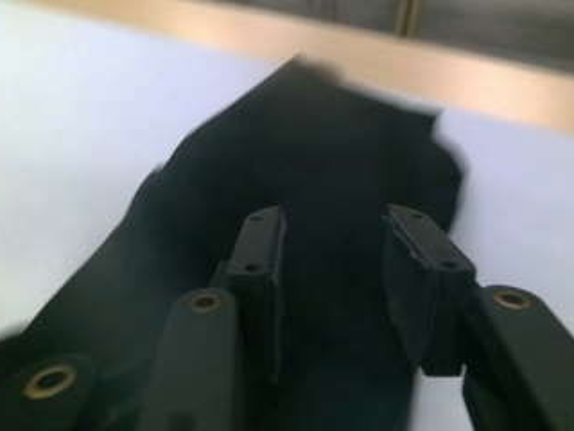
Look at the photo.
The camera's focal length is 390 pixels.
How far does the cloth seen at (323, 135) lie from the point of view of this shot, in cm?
It's 25cm away.
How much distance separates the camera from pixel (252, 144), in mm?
248mm, roughly.
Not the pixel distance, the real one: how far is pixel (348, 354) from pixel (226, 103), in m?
The distance is about 0.20m.
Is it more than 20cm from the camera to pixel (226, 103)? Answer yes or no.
yes
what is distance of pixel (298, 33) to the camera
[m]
Approximately 0.36m.
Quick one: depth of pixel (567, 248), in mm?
It's about 204mm away.
